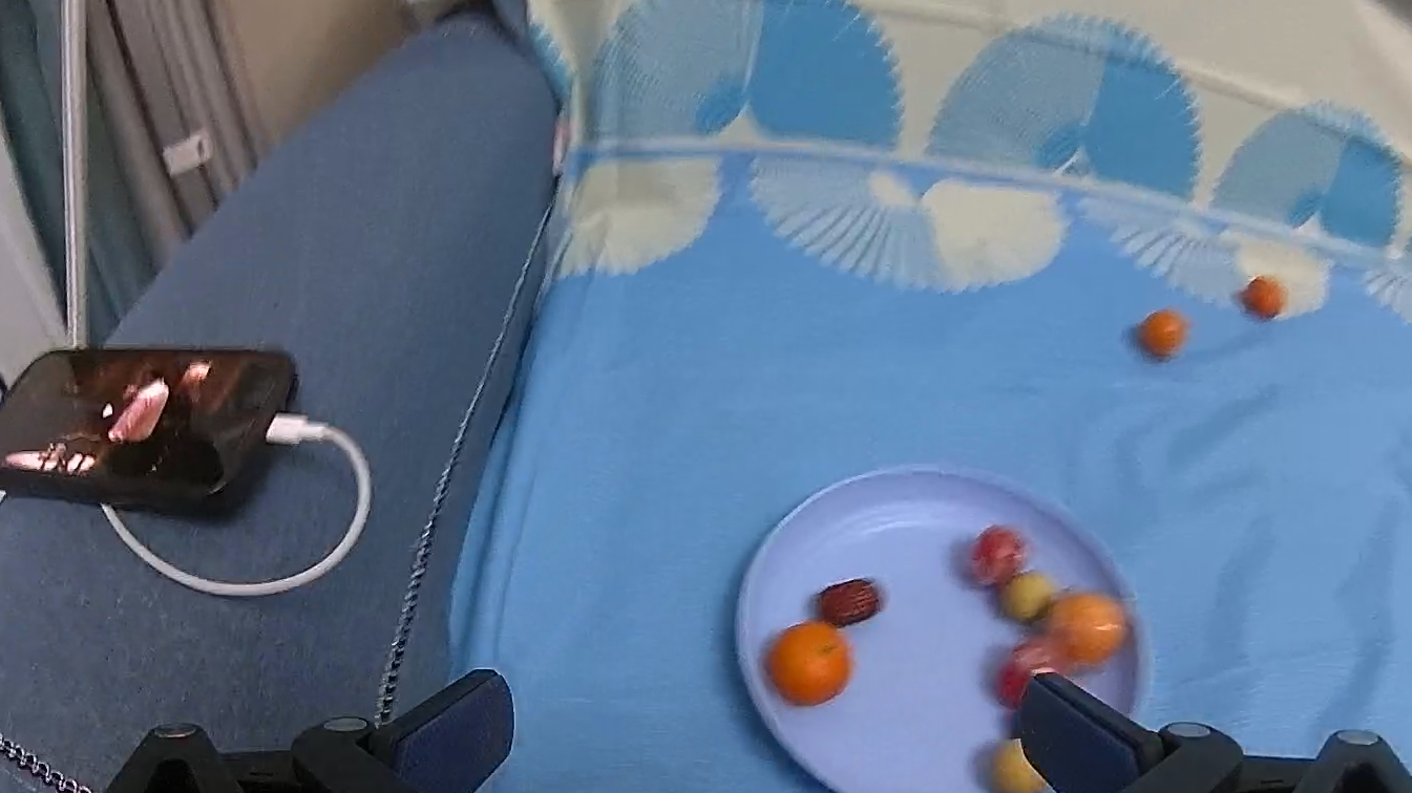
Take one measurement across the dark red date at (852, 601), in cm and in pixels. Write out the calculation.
Physical span ≈ 3.3 cm
Edge pixels: (814, 612), (881, 594)
Apparent span = √((881 - 814)² + (612 - 594)²) = 69 px
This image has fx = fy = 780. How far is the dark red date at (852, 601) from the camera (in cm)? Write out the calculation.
Depth = focal length × physical span / apparent span = 780 × 3.3 / 69 = 37.3 cm
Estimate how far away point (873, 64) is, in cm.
57.7
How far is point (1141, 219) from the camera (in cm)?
63.5
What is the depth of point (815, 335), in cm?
52.7
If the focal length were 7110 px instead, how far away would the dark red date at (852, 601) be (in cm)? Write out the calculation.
Depth = focal length × physical span / apparent span = 7110 × 3.3 / 69 = 340.0 cm
